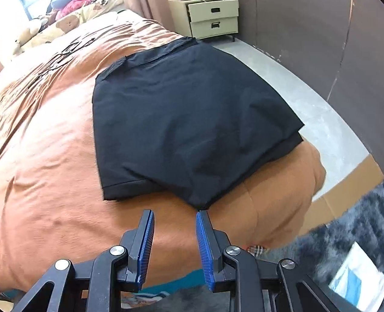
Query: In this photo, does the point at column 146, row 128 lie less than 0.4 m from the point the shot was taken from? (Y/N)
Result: Y.
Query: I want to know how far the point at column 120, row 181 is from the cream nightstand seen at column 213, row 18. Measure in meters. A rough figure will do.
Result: 1.48 m.
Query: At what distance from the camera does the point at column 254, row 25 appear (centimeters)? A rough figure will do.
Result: 119 cm.
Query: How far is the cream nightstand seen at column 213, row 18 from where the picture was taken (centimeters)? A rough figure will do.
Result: 118 cm.
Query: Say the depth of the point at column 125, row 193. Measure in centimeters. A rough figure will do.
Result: 20 cm.
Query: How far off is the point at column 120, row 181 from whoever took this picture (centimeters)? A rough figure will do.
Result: 20 cm.
